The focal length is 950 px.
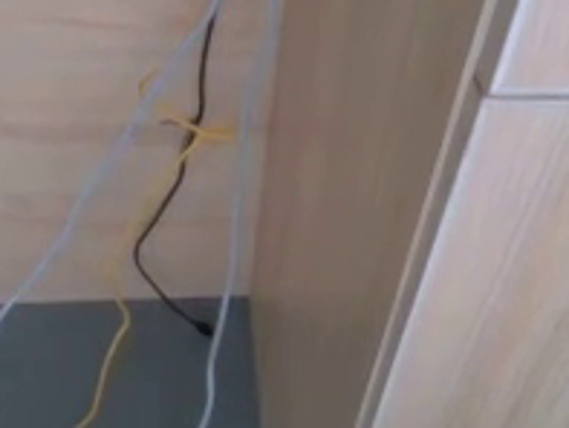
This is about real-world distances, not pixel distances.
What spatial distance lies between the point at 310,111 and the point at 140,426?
1.772 feet

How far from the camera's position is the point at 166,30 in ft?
3.094

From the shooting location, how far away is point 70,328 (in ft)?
4.000

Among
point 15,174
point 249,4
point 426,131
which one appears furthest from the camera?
point 15,174

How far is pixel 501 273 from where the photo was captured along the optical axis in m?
0.520

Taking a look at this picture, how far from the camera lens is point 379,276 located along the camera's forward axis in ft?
1.920

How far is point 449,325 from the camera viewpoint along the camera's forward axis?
0.550 metres

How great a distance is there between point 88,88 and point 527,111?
2.113 ft

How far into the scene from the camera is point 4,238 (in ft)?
3.823

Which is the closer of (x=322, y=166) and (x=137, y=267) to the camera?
(x=322, y=166)

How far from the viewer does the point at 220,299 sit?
50.05 inches

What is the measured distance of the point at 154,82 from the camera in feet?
3.262

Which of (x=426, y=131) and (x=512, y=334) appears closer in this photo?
(x=426, y=131)

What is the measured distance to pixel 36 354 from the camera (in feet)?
3.917

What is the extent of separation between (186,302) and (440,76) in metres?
0.844

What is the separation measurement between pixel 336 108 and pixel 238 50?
30.1 cm

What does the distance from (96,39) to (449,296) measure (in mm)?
546

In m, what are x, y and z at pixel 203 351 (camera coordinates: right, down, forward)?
(-0.106, 0.178, 1.214)

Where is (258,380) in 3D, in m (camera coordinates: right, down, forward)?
(-0.035, 0.210, 1.192)

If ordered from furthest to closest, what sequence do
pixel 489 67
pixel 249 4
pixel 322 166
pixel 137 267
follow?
pixel 137 267 > pixel 249 4 > pixel 322 166 > pixel 489 67

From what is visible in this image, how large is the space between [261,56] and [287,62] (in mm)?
99

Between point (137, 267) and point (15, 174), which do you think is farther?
point (137, 267)

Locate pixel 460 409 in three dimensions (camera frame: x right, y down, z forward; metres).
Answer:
(0.111, 0.126, 0.619)
